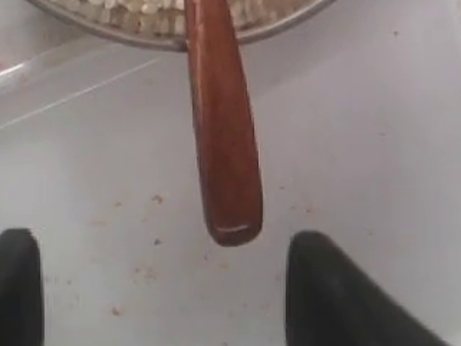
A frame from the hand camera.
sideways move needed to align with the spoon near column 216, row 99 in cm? right 1.3 centimetres
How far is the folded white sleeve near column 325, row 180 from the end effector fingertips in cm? I don't see any folded white sleeve in this image.
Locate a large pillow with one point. I'd need a view that shows the large pillow, and this one doesn't.
